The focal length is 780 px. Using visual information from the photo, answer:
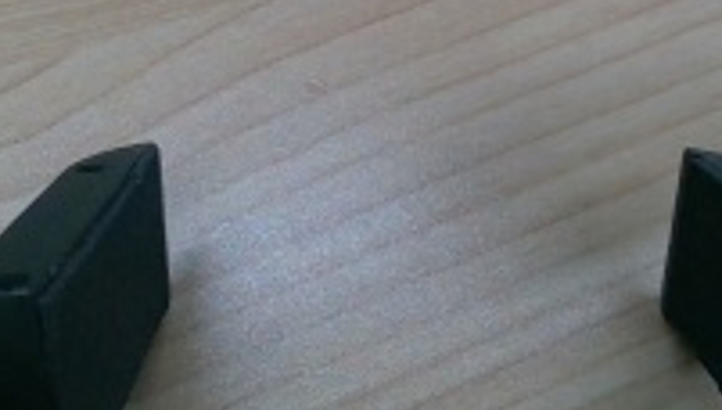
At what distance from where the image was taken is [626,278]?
11.2 cm

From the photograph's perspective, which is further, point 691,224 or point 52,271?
point 691,224

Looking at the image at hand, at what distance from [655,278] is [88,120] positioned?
0.088 m

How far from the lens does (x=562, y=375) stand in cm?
10.6

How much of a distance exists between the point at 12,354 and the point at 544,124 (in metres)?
0.086

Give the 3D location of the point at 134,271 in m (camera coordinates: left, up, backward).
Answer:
(0.024, -0.007, -0.082)

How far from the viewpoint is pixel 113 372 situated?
0.075 m

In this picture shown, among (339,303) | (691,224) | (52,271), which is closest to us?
(52,271)

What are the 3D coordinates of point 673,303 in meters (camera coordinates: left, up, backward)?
(-0.042, -0.013, -0.107)

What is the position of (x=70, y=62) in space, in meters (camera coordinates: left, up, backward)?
(0.047, 0.023, -0.125)

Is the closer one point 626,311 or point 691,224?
point 691,224

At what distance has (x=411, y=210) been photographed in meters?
0.116

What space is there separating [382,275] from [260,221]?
20 millimetres

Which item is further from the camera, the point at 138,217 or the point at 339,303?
the point at 339,303

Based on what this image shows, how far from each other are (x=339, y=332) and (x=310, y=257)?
1.2 cm

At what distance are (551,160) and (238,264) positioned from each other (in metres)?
0.050

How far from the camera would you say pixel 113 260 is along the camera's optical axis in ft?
0.248

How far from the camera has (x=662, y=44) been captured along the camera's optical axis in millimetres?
129

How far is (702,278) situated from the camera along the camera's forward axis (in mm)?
87

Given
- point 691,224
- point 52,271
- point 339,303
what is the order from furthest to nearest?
1. point 339,303
2. point 691,224
3. point 52,271

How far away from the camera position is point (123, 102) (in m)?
0.122

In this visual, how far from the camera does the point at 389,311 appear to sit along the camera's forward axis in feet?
0.359

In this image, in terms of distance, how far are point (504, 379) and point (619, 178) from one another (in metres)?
0.036
